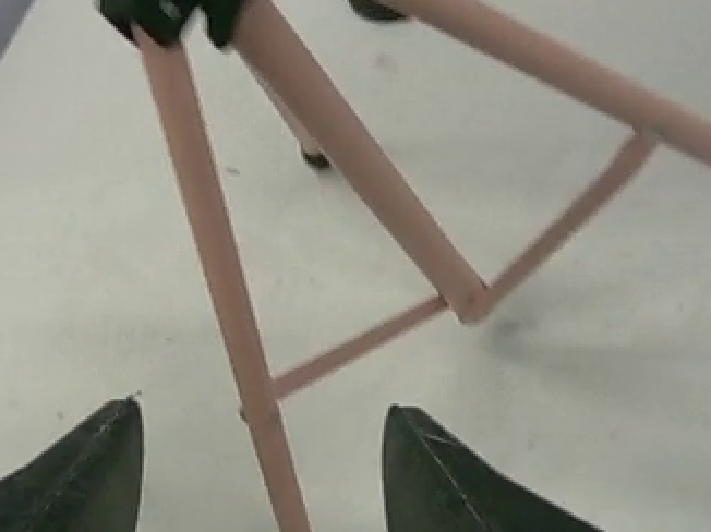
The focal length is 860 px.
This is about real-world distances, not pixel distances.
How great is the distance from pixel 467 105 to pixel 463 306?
0.565 ft

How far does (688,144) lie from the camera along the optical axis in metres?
0.32

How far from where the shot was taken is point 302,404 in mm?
485

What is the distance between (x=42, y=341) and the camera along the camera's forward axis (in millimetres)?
620

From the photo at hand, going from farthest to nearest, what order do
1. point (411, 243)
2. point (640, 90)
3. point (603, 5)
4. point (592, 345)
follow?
point (603, 5) → point (592, 345) → point (411, 243) → point (640, 90)

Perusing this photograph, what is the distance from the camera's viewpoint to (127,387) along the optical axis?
55.6 centimetres

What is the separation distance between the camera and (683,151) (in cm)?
32.4

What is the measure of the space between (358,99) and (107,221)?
8.56 inches

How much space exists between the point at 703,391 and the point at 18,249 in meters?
0.53

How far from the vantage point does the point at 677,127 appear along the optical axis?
12.42 inches

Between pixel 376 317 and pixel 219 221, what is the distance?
22.3 cm

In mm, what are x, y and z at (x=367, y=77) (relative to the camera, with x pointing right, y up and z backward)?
(7, 128, -595)

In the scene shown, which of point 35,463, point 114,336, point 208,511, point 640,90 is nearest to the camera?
point 35,463

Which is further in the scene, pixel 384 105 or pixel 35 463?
pixel 384 105

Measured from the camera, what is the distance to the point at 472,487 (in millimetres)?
102

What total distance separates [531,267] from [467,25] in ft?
0.43

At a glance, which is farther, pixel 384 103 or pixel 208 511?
pixel 384 103

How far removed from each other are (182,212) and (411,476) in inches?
20.43

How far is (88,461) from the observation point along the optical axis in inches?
4.14

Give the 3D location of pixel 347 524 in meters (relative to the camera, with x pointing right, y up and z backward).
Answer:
(-0.004, -0.132, -0.435)

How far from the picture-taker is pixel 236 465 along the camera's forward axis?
485 millimetres

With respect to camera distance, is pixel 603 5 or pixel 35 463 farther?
pixel 603 5

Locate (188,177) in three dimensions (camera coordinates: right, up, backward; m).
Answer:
(-0.053, 0.028, -0.270)
